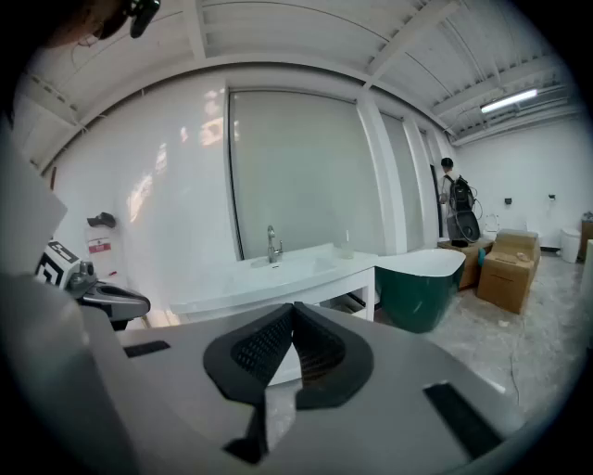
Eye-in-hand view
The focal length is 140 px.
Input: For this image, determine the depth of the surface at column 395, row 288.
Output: 816 millimeters
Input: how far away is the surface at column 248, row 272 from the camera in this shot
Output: 856 millimeters
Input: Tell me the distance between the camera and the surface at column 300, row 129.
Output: 1250 millimeters
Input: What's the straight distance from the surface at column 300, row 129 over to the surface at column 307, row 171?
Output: 485 millimeters
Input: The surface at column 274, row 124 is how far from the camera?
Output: 1173 millimeters
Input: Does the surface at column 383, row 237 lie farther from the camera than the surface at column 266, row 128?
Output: yes
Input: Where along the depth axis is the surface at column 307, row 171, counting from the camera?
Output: 1269 millimeters
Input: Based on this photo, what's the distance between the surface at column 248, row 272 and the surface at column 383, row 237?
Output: 1530 millimeters
